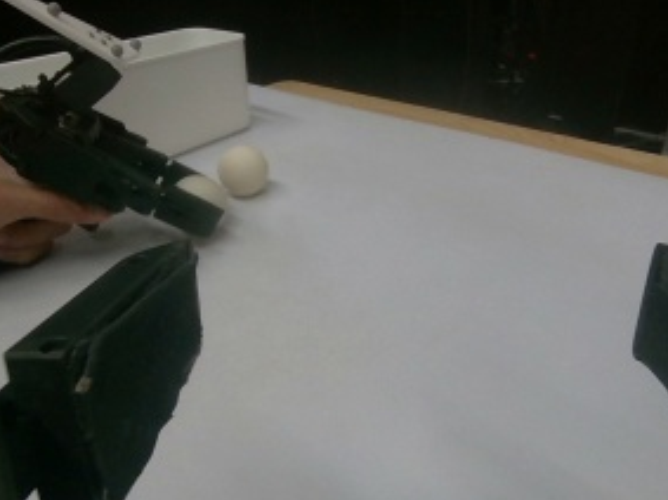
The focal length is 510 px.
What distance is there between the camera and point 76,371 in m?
0.066

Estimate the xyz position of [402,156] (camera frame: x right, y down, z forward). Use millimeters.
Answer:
(64, -86, 471)

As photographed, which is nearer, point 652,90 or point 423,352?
point 423,352

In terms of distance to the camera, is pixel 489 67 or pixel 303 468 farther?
pixel 489 67

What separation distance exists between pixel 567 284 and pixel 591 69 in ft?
4.959

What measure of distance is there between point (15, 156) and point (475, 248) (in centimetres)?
28.0

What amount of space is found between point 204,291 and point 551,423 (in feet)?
0.681

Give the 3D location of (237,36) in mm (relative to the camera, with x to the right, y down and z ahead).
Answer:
(-96, -213, 512)

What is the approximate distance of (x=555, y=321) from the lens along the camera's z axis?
0.269m

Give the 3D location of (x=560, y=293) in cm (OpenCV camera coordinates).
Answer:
(13.1, 2.5, 28.8)

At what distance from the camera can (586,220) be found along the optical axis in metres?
0.352

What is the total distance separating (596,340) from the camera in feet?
0.838

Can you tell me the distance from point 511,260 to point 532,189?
10.4 cm

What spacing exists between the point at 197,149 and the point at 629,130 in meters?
1.754

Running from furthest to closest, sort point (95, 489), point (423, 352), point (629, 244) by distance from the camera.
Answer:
point (629, 244)
point (423, 352)
point (95, 489)

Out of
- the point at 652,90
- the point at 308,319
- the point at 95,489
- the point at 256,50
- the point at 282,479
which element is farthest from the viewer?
the point at 652,90

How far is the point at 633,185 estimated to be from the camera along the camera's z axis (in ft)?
1.281

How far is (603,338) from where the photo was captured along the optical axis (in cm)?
25.6

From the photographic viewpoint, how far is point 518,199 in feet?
1.266

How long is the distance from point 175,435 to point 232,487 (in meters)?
0.040

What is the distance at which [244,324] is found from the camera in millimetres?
291

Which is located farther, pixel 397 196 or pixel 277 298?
pixel 397 196

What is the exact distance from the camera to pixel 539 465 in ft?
0.663
